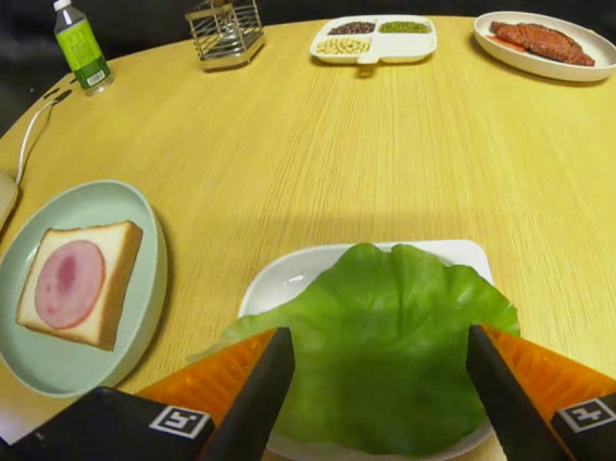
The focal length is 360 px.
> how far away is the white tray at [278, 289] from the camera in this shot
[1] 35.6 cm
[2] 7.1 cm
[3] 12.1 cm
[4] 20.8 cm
[4]
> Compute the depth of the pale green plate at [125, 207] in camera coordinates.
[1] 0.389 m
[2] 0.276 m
[2]
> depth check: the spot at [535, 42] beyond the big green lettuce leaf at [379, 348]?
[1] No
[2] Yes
[2]
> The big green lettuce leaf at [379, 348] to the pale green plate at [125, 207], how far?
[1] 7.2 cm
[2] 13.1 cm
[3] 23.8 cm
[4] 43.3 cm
[3]
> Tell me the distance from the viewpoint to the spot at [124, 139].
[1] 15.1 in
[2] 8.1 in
[1]
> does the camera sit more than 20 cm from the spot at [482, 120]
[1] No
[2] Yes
[2]
